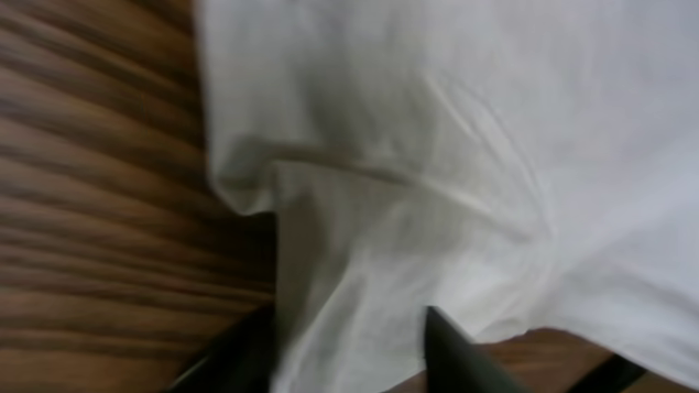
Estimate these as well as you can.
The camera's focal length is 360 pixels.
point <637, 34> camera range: 12 centimetres
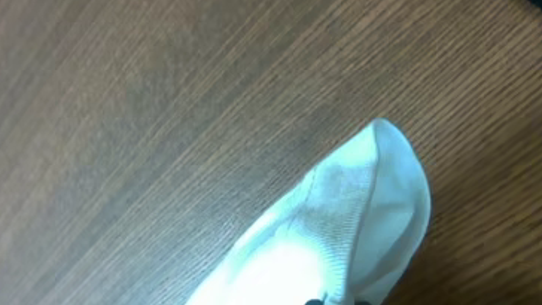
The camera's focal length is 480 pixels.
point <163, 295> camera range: 27 centimetres
